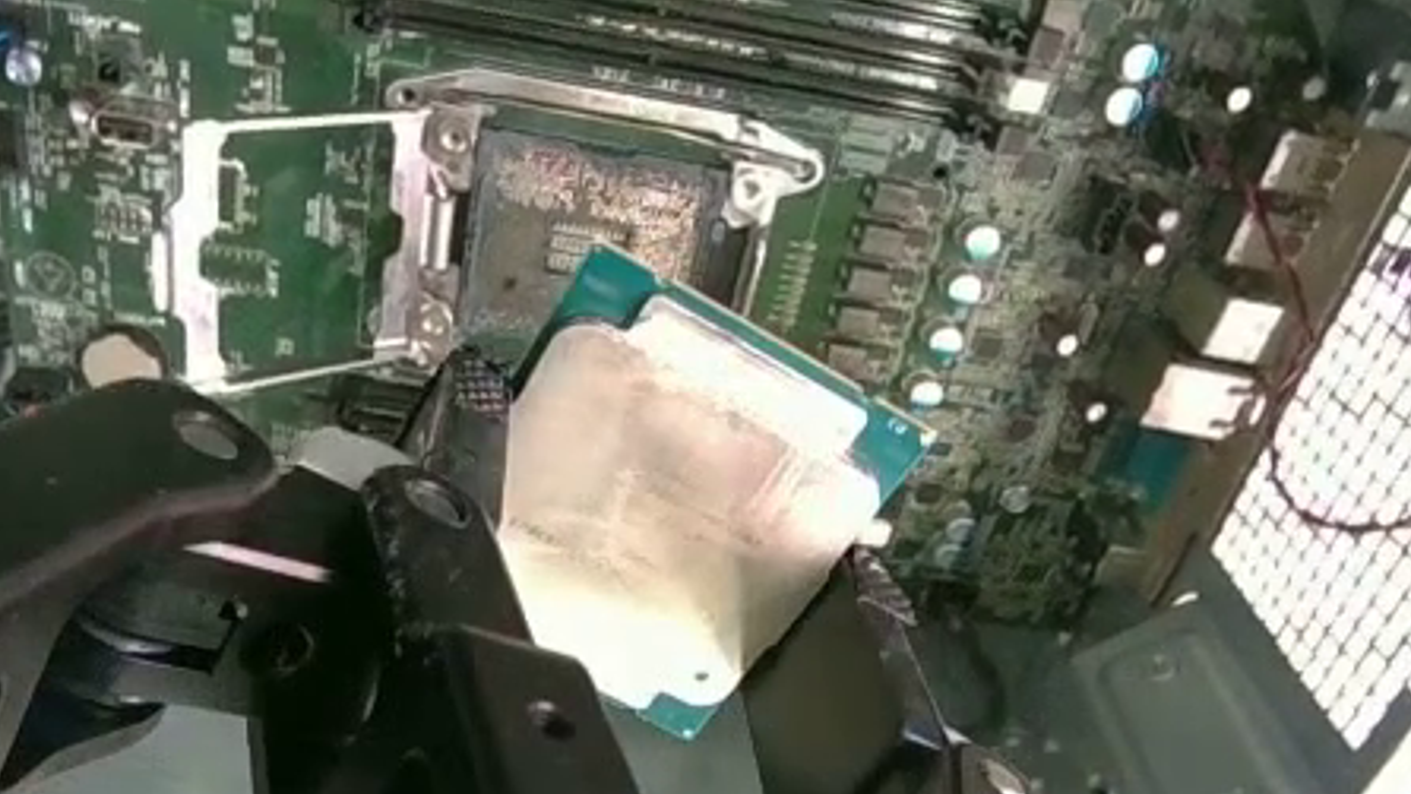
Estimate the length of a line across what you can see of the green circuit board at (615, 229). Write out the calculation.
True size ~ 28.8 cm
Edge pixels: (7, 229), (1197, 229)
Size in the image = 1197 - 7 = 1190 px
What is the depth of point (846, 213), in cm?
30.0
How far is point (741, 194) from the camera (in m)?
0.292
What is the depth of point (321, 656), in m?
0.108
